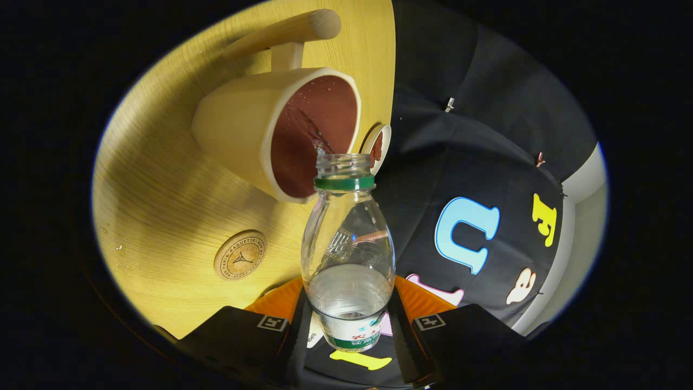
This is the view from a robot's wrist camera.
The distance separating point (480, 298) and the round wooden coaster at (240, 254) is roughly 888 mm.
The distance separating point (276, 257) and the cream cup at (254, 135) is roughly 275 mm.
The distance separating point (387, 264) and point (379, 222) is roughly 29 mm.
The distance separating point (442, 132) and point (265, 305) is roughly 1047 mm.
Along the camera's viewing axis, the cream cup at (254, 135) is 52 mm out.
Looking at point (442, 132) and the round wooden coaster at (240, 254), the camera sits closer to the round wooden coaster at (240, 254).
